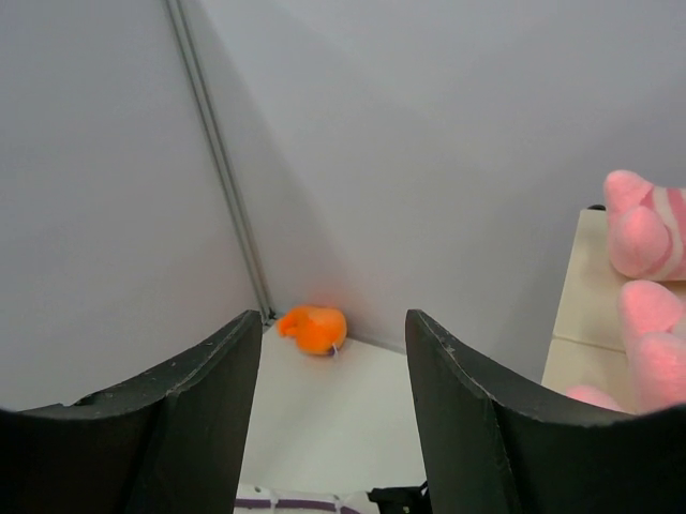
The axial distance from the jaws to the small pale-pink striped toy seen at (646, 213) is 14 centimetres.
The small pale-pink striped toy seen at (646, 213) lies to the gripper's right.
